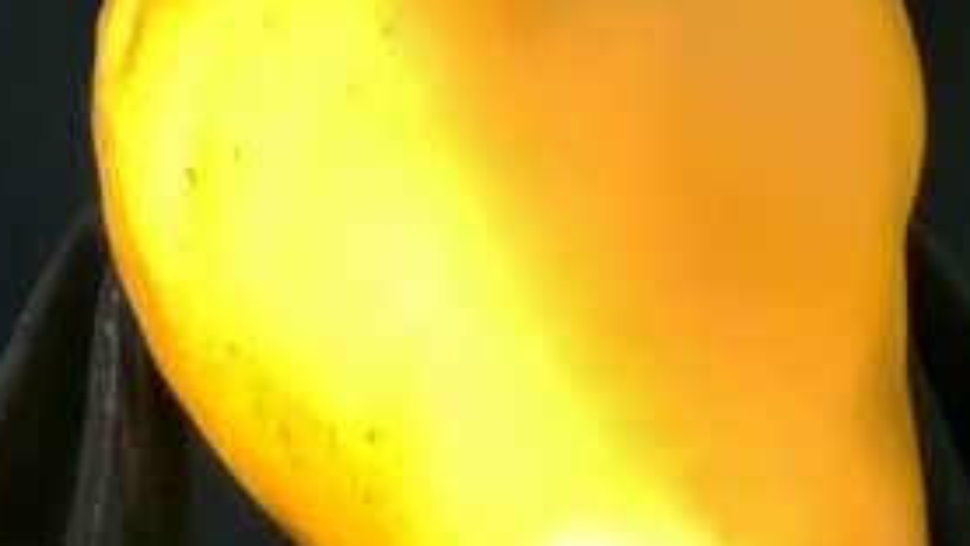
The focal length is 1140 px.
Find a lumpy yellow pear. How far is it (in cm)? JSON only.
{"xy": [509, 92], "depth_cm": 7.1}
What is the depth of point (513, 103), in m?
0.070
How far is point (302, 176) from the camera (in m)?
0.073
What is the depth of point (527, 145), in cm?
7.0
